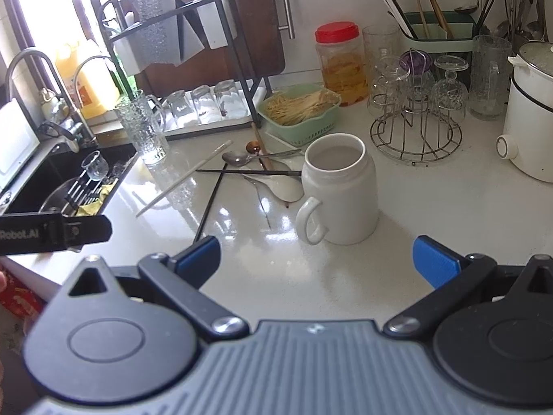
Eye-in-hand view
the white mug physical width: 3.5 inches
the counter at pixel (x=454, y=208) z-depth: 15.8 inches
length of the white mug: 5.7 inches
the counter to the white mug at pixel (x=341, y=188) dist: 7.6 inches
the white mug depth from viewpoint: 12.8 inches
